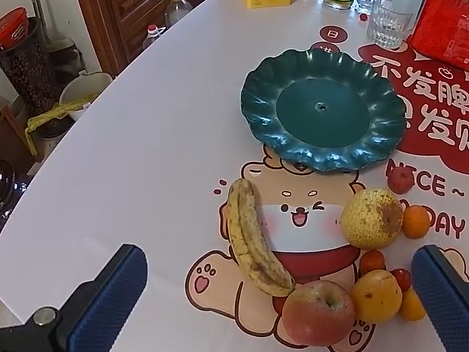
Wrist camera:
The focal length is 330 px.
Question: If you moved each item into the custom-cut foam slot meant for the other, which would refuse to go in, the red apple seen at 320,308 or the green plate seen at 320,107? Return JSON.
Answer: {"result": "the green plate"}

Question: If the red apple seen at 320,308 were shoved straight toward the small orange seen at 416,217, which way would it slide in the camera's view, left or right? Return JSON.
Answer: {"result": "right"}

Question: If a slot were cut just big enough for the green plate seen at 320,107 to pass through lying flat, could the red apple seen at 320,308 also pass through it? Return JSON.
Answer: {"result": "yes"}

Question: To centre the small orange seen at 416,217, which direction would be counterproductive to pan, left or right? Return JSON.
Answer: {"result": "left"}

